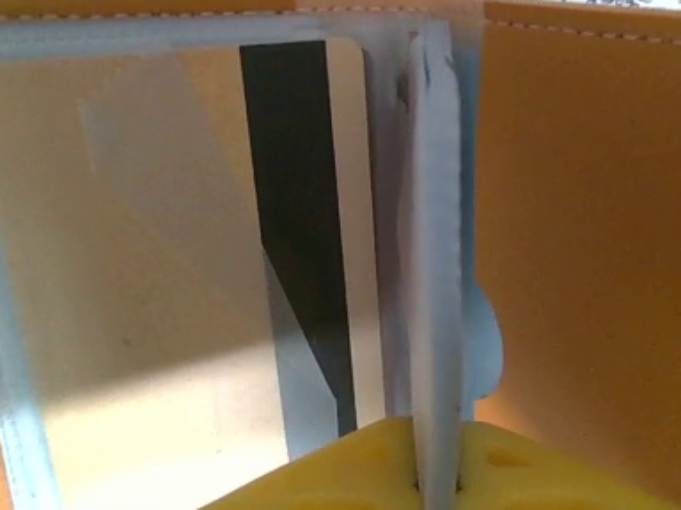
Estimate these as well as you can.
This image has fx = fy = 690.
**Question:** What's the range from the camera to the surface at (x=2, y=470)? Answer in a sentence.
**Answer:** Relative to the camera, the surface at (x=2, y=470) sits at a depth of 12.0 cm.

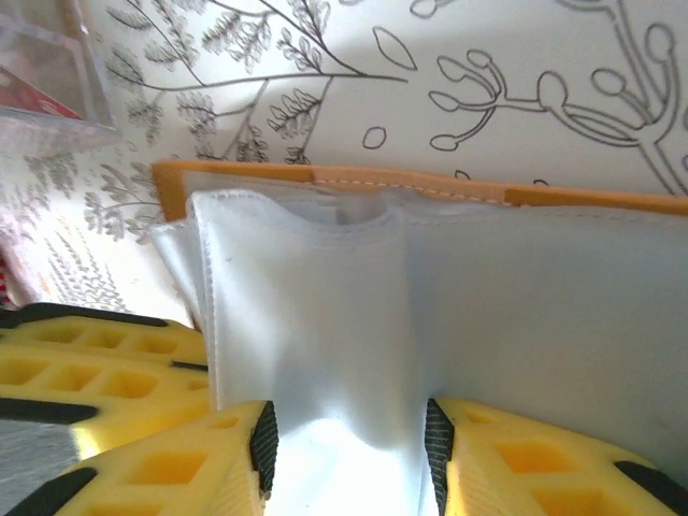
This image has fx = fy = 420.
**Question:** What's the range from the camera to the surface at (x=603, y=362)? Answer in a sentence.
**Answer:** Relative to the camera, the surface at (x=603, y=362) sits at a depth of 6.9 cm.

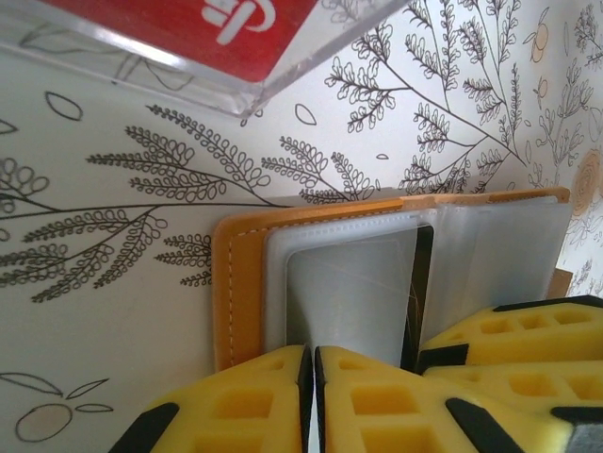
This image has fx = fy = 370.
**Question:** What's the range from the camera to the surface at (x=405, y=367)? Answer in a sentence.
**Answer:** Relative to the camera, the surface at (x=405, y=367) sits at a depth of 12.3 cm.

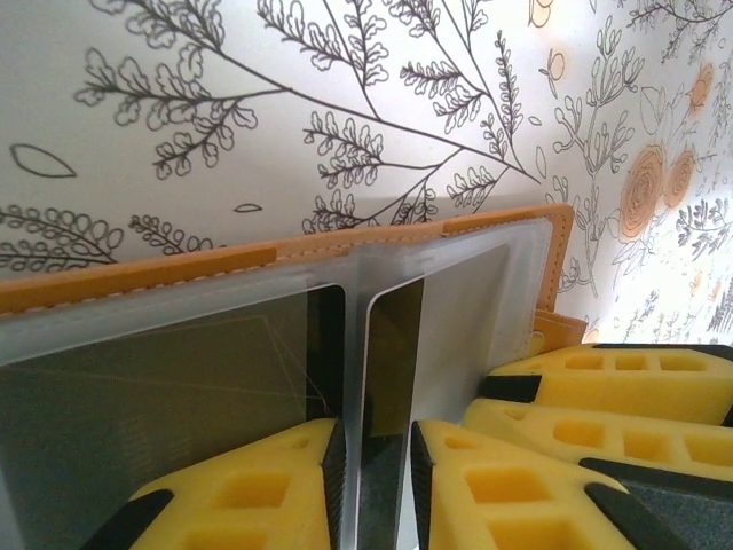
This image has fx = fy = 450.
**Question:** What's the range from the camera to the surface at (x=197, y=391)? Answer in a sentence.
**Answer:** Relative to the camera, the surface at (x=197, y=391) sits at a depth of 7.2 cm.

